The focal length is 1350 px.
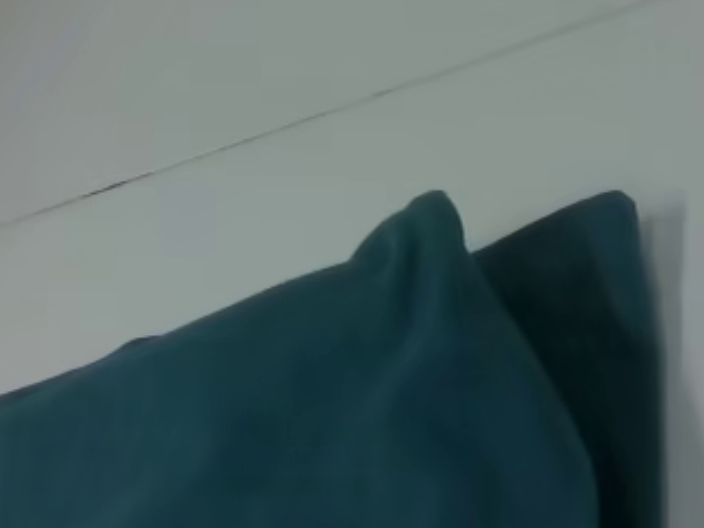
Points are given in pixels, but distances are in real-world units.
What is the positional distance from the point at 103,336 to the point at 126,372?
0.139 ft

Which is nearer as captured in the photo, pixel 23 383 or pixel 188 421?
pixel 188 421

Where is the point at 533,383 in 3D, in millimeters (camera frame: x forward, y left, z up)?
(304, -40, -27)

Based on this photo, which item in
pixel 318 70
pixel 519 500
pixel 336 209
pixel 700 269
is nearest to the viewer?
pixel 519 500

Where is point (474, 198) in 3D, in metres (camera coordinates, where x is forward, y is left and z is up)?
(0.396, -0.036, 0.019)

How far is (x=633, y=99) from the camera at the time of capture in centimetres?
38.7

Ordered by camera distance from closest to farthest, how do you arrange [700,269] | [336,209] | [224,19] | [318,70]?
[700,269], [336,209], [318,70], [224,19]

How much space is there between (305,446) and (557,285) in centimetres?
7.3

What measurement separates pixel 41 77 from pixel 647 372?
0.357 m

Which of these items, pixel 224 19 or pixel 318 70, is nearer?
pixel 318 70

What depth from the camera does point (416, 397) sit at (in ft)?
1.029

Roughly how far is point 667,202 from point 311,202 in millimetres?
123

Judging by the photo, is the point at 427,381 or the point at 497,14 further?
the point at 497,14

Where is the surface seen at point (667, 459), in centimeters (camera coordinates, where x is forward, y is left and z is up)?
(30.5, -7.0, -4.4)

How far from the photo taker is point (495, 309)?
1.042ft

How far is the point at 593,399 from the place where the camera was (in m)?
0.312

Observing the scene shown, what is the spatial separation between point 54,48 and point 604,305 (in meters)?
0.353

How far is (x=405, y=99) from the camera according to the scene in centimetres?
44.3

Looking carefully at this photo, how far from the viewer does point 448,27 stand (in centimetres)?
45.8

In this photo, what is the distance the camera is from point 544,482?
288 millimetres

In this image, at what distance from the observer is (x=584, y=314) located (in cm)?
32.5

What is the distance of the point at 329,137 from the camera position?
0.451 meters

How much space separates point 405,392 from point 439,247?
1.48 inches
